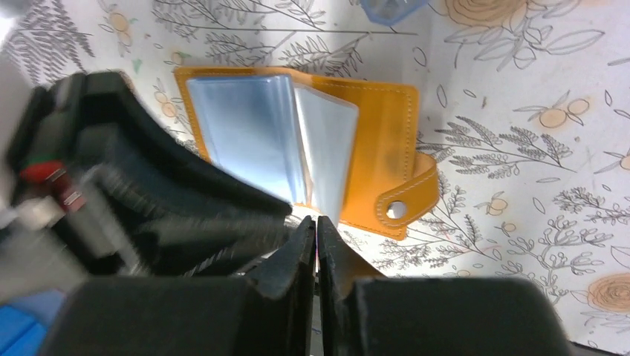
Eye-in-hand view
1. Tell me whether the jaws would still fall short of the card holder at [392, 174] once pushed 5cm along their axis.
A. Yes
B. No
B. No
